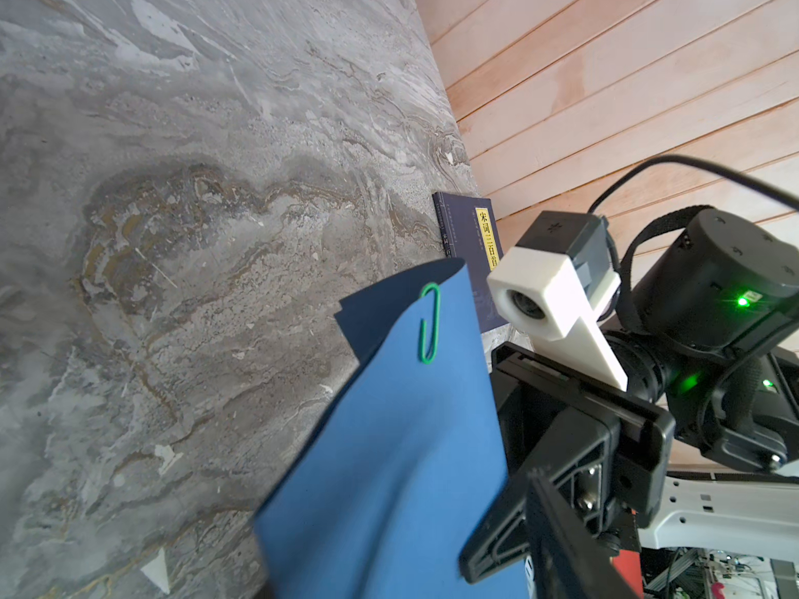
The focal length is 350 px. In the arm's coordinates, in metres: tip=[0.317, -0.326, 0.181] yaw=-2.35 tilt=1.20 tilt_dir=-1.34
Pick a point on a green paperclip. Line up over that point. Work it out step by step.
Green paperclip: pixel (430, 324)
Going straight down, the gripper lands at: (383, 491)
Gap right in the picture ≈ -0.005 m, ignoring height (the point only appears right of the landing spot because of the viewpoint)
Gap up in the picture ≈ 0.045 m
Picture right, in the arm's axes = (cos(yaw), sin(yaw)) = (cos(-2.35), sin(-2.35)) = (-0.703, -0.711)
Picture up, in the arm's axes = (-sin(yaw), cos(yaw)) = (0.711, -0.703)
Move = gap right · picture right + gap up · picture up = -0.005 · (-0.703, -0.711) + 0.045 · (0.711, -0.703) = (0.036, -0.028) m
Goal = tip + move = (0.317, -0.326) + (0.036, -0.028) = (0.353, -0.354) m
Distance to move = √(0.036² + (-0.028)²) = 0.046 m
Lined up already (within 0.02 m)? 0.046 ≥ 0.02, so no
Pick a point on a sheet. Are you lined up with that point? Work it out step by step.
Sheet: pixel (396, 463)
Going straight down, the gripper lands at: (383, 491)
Gap right in the picture ≈ 0.001 m
Gap up in the picture ≈ 0.008 m
Picture right, in the arm's axes = (cos(yaw), sin(yaw)) = (cos(-2.35), sin(-2.35)) = (-0.703, -0.711)
Picture up, in the arm's axes = (-sin(yaw), cos(yaw)) = (0.711, -0.703)
Move = gap right · picture right + gap up · picture up = 0.001 · (-0.703, -0.711) + 0.008 · (0.711, -0.703) = (0.005, -0.006) m
Goal = tip + move = (0.317, -0.326) + (0.005, -0.006) = (0.322, -0.332) m
Distance to move = √(0.005² + (-0.006)²) = 0.008 m
Lined up (within 0.02 m)? 0.008 < 0.02, so yes
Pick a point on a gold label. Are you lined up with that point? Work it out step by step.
Gold label: pixel (488, 237)
Going straight down, the gripper lands at: (383, 491)
Gap right in the picture ≈ 0.302 m
Gap up in the picture ≈ 0.304 m
Picture right, in the arm's axes = (cos(yaw), sin(yaw)) = (cos(-2.35), sin(-2.35)) = (-0.703, -0.711)
Picture up, in the arm's axes = (-sin(yaw), cos(yaw)) = (0.711, -0.703)
Move = gap right · picture right + gap up · picture up = 0.302 · (-0.703, -0.711) + 0.304 · (0.711, -0.703) = (0.004, -0.428) m
Goal = tip + move = (0.317, -0.326) + (0.004, -0.428) = (0.321, -0.754) m
Distance to move = √(0.004² + (-0.428)²) = 0.428 m
Lined up (within 0.02 m)? 0.428 ≥ 0.02, so no
